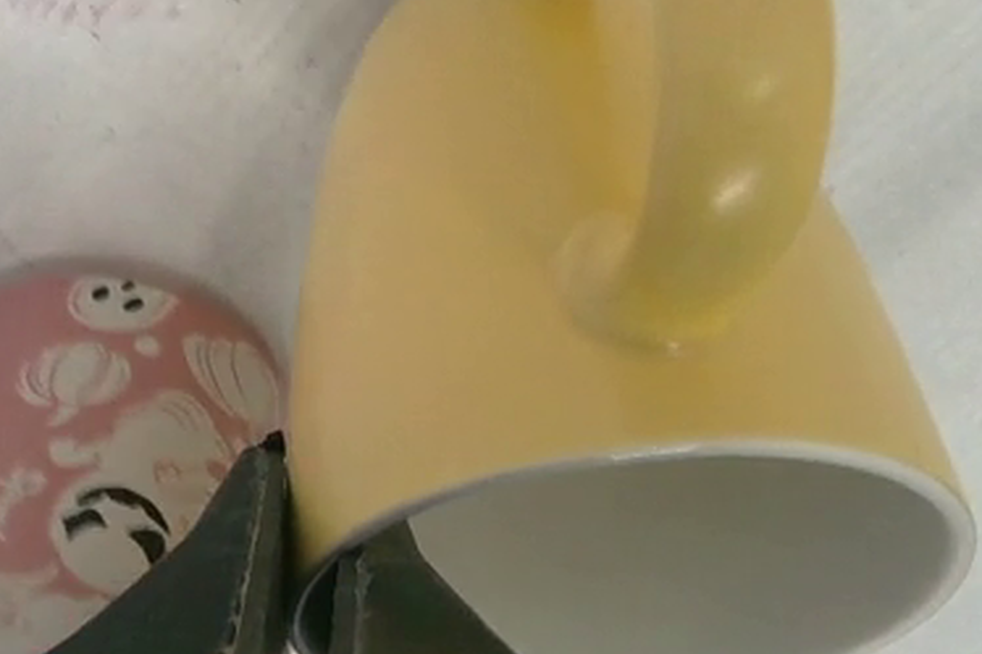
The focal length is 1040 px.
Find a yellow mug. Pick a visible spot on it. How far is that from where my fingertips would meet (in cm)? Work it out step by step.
Where the fingertips would meet: pixel (322, 482), depth ≈ 14.9 cm
Yellow mug: pixel (599, 353), depth ≈ 9.8 cm
Forward = object depth - fingertip depth = 9.8 - 14.9 = -5.1 cm
Right of the fingertips ≈ 2.8 cm
Down from the fingertips ≈ -1.8 cm
Straight-line distance = √(forward² + right² + down²) = √((-5.1)² + 2.8² + (-1.8)²) = 6.1 cm
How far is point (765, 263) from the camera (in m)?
0.085
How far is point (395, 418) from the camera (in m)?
0.106
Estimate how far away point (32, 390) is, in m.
0.183
